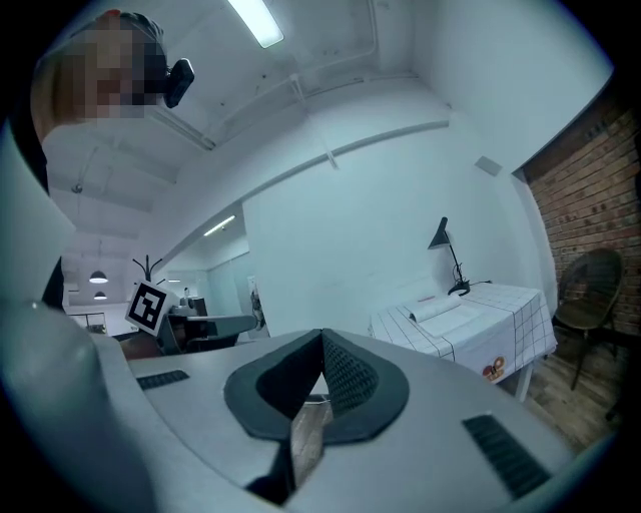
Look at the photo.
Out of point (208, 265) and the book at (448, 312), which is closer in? The book at (448, 312).
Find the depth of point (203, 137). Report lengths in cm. 152.4 cm.
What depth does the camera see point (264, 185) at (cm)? 140.3 cm.
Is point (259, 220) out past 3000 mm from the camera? No.
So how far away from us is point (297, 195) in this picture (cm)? 131.5 cm.
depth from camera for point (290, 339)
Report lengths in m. 0.086 m.
